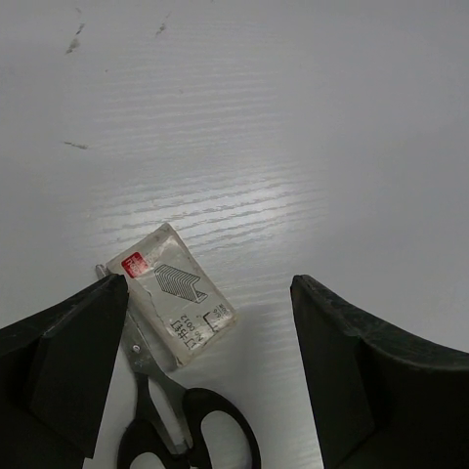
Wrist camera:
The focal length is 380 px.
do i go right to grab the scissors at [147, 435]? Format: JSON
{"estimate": false}

